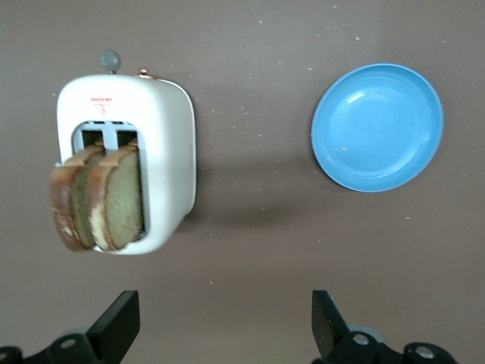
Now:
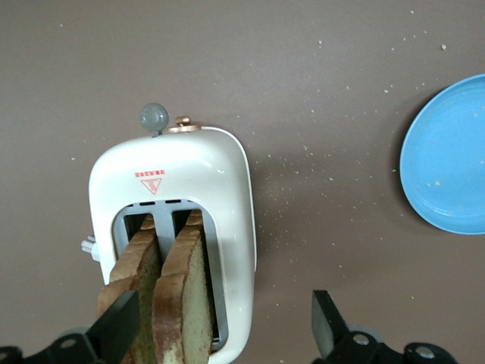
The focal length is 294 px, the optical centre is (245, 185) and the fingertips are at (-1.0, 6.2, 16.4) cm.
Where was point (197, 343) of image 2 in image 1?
[121, 220]
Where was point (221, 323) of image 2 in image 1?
[147, 219]
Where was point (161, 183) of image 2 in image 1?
[109, 107]
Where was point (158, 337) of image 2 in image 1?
[89, 199]
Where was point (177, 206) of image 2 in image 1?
[120, 127]
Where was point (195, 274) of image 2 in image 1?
[127, 174]
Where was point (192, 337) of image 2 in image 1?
[117, 213]
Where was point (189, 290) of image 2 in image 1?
[118, 180]
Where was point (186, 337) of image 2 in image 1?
[110, 207]
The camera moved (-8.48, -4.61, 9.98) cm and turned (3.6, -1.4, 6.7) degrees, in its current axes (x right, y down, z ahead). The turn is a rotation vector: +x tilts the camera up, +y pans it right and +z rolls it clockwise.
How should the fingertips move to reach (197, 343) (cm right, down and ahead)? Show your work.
Same point in image 1: (121, 220)
Lens distortion: small
Corrected for the turn = (121, 220) rotated by (-3.6, 1.4, -6.7) degrees = (134, 252)
Parallax in y = 252 - 343 = -91 px
Pixels from centre = 252 - 185 = 67 px
Depth = (focal length * move down - pixels from centre * move ahead) / parallax = (294 * (-4.61) - 67 * 9.98) / (-91) = (-1355.34 - 668.66) / (-91) = -2024 / (-91) = 22.2 cm
Right of the camera = (x - centre x) * depth / focal length = (197 - 245) * 22.2 / 294 = -3.6 cm
Down from the camera = (y - centre y) * depth / focal length = (343 - 185) * 22.2 / 294 = 11.9 cm
From the fingertips = (right, down, depth) - fingertips = (-3.6, 11.9, 22.2) - (-1.0, 6.2, 16.4) = (-2.6, 5.7, 5.8) cm
If I closed now, would that point be between the fingertips? no
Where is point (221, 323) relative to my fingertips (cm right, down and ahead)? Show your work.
Same point in image 1: (147, 219)
Lens distortion: small
Corrected for the turn = (147, 219) rotated by (-3.6, 1.4, -6.7) degrees = (160, 248)
Parallax in y = 248 - 323 = -75 px
Pixels from centre = 248 - 185 = 63 px
Depth = (focal length * move down - pixels from centre * move ahead) / parallax = (294 * (-4.61) - 63 * 9.98) / (-75) = (-1355.34 - 628.74) / (-75) = -1984.08 / (-75) = 26.5 cm
Right of the camera = (x - centre x) * depth / focal length = (221 - 245) * 26.5 / 294 = -2.2 cm
Down from the camera = (y - centre y) * depth / focal length = (323 - 185) * 26.5 / 294 = 12.4 cm
From the fingertips = (right, down, depth) - fingertips = (-2.2, 12.4, 26.5) - (-1.0, 6.2, 16.4) = (-1.2, 6.2, 10.1) cm
If I closed now, would that point be between the fingertips? no
